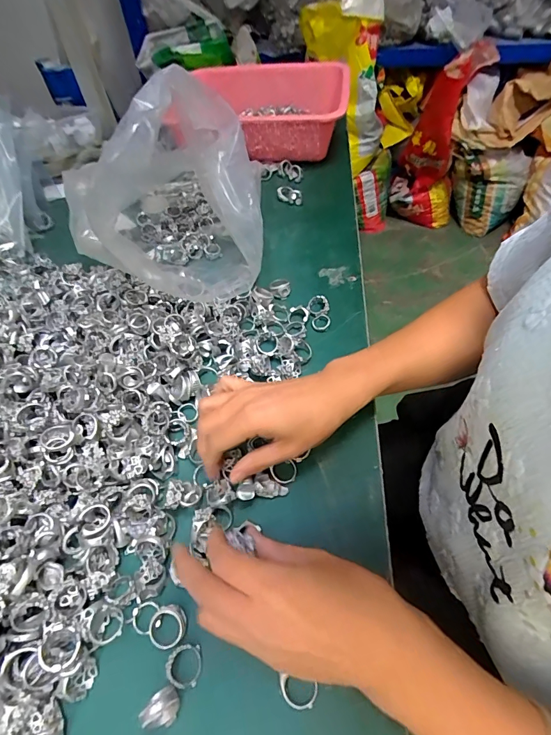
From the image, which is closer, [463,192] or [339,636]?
[339,636]

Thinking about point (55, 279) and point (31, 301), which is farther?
point (55, 279)

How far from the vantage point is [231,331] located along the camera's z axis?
1.352ft

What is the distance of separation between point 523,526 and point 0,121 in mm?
663

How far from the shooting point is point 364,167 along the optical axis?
5.148 feet

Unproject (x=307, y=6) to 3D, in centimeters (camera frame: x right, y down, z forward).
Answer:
(10.8, -120.8, 128.4)

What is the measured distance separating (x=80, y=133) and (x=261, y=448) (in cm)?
62.5

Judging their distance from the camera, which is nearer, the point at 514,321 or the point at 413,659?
the point at 413,659

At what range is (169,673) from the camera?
0.251m

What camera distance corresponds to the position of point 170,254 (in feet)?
1.670

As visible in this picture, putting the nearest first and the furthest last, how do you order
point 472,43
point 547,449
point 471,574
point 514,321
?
point 547,449 < point 514,321 < point 471,574 < point 472,43

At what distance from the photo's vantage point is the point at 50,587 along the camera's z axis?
0.913 ft

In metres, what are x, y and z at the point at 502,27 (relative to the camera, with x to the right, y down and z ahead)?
(0.846, -1.268, 1.431)

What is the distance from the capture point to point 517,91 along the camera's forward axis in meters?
1.358

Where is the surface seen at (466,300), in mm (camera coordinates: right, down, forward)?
(180, -63, 361)

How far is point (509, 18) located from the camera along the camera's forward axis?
1.423 m

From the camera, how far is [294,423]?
0.282 m

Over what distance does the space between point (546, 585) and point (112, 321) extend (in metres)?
0.407

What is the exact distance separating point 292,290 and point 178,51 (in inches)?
56.35

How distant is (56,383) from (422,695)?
335 mm

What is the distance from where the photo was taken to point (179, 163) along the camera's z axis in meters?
0.581

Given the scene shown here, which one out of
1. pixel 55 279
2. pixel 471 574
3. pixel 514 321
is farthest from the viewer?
pixel 55 279

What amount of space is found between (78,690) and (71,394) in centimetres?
21.5
